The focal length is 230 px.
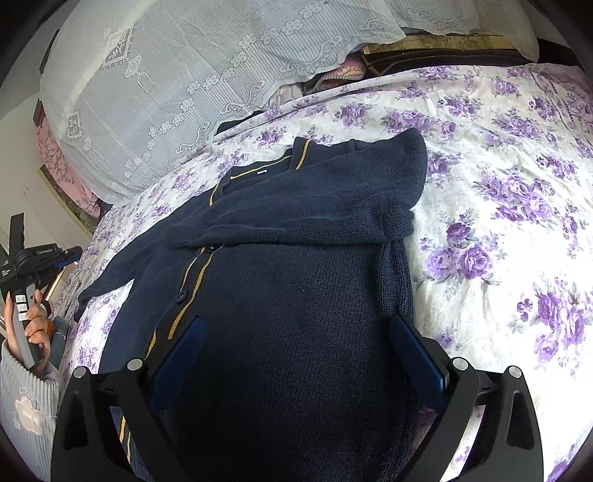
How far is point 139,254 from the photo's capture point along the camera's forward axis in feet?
0.979

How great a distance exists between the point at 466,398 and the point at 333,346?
0.069 meters

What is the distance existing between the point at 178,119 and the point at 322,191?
2.126ft

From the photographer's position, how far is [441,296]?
0.097 m

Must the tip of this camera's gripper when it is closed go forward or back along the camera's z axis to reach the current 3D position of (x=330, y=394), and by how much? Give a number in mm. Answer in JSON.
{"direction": "back", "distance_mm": 41}

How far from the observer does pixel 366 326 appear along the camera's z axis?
0.346 feet

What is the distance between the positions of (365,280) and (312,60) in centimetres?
51.0

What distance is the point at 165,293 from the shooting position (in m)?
0.194

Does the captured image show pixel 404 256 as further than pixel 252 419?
Yes

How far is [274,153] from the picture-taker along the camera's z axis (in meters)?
0.337

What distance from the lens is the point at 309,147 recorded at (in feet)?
0.846

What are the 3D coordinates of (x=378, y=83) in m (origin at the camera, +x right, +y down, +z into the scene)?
(0.123, -0.257, 0.262)

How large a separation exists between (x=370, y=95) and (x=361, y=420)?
0.371 meters

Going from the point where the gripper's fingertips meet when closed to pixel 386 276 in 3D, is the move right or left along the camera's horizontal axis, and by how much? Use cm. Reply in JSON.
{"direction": "right", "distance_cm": 4.6}

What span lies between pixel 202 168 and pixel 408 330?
0.491 m

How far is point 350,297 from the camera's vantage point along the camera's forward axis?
0.120m

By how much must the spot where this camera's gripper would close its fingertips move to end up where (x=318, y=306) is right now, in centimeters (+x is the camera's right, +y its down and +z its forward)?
(1.0, -0.7, -0.7)

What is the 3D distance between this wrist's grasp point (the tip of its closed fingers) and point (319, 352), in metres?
0.029

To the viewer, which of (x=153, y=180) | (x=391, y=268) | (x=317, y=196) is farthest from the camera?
(x=153, y=180)

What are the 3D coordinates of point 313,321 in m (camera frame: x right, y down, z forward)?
(0.008, 0.037, 0.117)

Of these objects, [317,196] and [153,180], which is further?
[153,180]

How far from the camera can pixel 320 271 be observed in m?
0.137

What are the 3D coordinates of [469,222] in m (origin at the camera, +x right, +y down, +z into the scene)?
(0.108, -0.019, 0.113)

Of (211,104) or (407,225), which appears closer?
(407,225)

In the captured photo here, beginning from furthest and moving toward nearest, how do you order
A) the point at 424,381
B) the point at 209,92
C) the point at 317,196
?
the point at 209,92
the point at 317,196
the point at 424,381

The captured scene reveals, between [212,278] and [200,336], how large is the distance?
0.253 feet

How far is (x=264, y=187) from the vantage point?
23.3 centimetres
